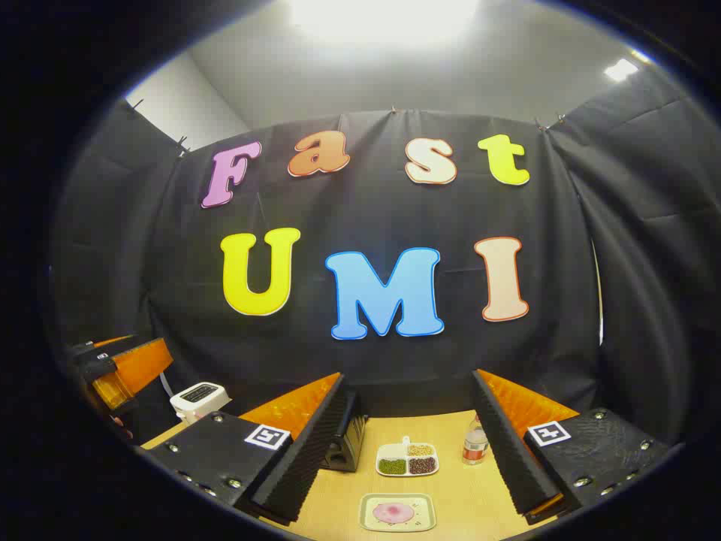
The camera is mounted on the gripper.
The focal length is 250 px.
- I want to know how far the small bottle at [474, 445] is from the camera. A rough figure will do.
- Estimated at 34 centimeters.
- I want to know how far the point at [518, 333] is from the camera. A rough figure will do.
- Estimated at 60 centimeters.
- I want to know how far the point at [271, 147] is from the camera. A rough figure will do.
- Estimated at 82 centimeters.
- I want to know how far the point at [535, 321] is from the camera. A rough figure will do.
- Estimated at 59 centimeters.
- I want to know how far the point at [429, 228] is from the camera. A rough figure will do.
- Estimated at 68 centimeters.
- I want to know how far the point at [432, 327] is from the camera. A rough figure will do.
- Estimated at 65 centimeters.
